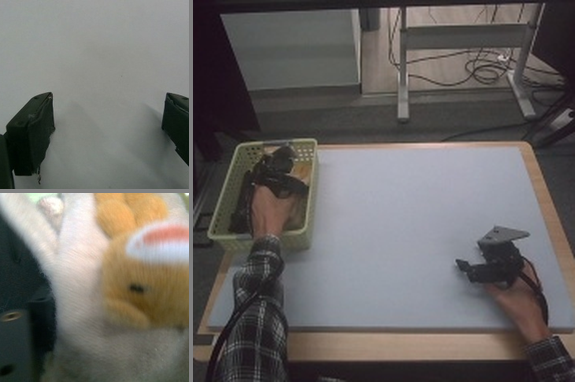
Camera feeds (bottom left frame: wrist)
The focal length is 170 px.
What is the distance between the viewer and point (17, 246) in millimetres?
113

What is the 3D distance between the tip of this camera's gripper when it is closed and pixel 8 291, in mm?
75

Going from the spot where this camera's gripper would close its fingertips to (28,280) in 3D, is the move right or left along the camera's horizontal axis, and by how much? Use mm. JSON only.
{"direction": "left", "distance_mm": 63}

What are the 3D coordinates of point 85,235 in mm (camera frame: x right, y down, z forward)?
(-4, -26, 87)

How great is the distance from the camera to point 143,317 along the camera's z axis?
69 millimetres

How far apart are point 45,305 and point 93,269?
28 mm

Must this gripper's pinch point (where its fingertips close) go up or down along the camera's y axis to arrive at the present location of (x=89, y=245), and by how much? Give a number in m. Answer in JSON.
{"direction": "up", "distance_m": 0.023}

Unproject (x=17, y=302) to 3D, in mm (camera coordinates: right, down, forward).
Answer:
(-46, 9, 109)

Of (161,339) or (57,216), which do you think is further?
(57,216)

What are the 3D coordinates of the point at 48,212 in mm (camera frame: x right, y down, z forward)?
(-25, -42, 98)

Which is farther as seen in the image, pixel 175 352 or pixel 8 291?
pixel 8 291

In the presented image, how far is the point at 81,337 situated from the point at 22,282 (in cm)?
5.9

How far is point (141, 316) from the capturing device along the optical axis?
0.225 feet

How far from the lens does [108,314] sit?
0.073 meters

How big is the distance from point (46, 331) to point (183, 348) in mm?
64

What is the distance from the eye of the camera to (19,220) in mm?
100

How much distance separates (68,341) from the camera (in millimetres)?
77

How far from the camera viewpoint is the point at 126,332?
0.073 meters

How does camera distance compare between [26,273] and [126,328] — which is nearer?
[126,328]

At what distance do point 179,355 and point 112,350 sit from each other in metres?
0.030

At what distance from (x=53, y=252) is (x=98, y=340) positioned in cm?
5.1

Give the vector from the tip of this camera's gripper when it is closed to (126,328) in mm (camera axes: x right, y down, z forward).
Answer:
(-8, 16, -38)

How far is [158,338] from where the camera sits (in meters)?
0.071

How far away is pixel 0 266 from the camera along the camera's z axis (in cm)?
11.6
